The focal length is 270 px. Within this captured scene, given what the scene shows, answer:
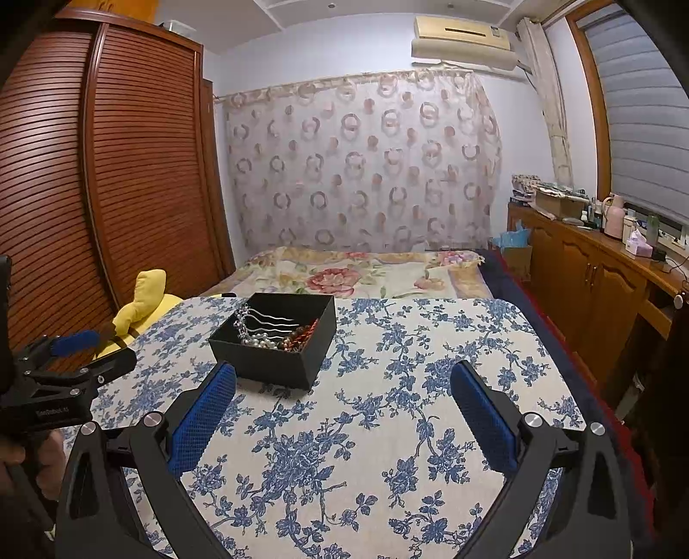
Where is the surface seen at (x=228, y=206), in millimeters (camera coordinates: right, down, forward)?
(-1034, -752, 2148)

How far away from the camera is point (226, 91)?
5.725 ft

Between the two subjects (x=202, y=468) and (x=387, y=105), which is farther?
(x=387, y=105)

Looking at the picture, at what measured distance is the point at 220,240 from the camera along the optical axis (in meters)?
1.377

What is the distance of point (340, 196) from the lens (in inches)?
81.44

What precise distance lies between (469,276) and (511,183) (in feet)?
4.427

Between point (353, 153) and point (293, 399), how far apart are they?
2034 mm

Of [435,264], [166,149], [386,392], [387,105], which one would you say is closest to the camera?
[386,392]

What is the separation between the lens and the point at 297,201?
6.981ft

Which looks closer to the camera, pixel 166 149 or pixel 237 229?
pixel 166 149

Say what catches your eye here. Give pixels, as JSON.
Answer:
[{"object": "air conditioner", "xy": [462, 41]}]

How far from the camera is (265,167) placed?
2.027 m

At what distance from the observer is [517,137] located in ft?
5.206

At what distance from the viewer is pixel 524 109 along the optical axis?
144.7 cm

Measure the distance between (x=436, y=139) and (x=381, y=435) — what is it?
2128 millimetres

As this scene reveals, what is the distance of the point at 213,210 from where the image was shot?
1286 mm

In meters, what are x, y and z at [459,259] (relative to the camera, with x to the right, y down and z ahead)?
(0.630, -0.169, 1.338)

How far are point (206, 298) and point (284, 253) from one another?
101.3 centimetres
